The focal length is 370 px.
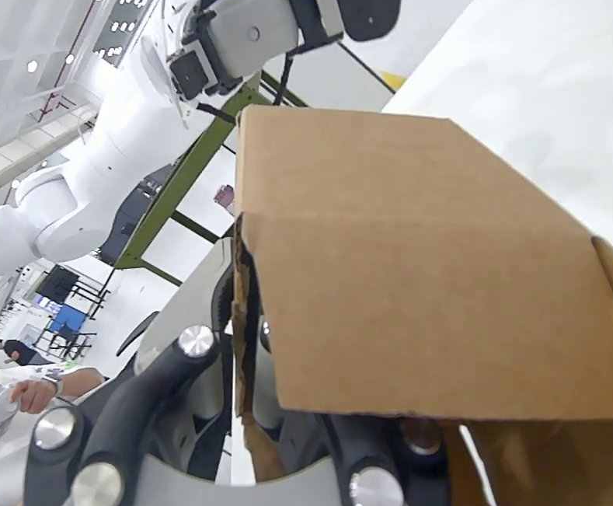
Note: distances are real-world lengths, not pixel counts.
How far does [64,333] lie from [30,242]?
18.583 feet

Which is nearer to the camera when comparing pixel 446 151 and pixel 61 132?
pixel 446 151

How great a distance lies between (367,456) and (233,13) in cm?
24.1

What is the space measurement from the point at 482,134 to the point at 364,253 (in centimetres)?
33.0

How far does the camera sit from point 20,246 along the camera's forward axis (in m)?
0.415

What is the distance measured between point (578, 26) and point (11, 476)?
1.148 m

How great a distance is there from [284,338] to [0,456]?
1.007 meters

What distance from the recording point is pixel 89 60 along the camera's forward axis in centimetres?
556.8

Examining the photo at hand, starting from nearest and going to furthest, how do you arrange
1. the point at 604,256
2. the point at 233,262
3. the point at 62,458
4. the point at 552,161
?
the point at 62,458, the point at 604,256, the point at 233,262, the point at 552,161

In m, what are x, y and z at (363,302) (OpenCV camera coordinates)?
(0.011, 0.009, 0.073)

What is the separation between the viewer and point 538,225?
0.084 metres

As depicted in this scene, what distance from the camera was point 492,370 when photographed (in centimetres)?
7.1

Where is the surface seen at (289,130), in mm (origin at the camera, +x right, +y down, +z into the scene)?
(-5, -38, 113)

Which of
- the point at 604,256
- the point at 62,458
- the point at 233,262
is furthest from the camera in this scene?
the point at 233,262

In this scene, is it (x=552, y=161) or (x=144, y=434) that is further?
(x=552, y=161)

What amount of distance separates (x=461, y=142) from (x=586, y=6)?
0.317m

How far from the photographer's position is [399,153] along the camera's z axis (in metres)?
0.106

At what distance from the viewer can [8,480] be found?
0.693m

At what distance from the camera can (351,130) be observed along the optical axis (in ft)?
0.381

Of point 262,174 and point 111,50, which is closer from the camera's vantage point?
point 262,174

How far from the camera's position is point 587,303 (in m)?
0.077

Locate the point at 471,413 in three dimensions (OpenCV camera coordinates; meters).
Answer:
(0.029, 0.028, 0.067)

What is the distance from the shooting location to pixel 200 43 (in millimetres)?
210
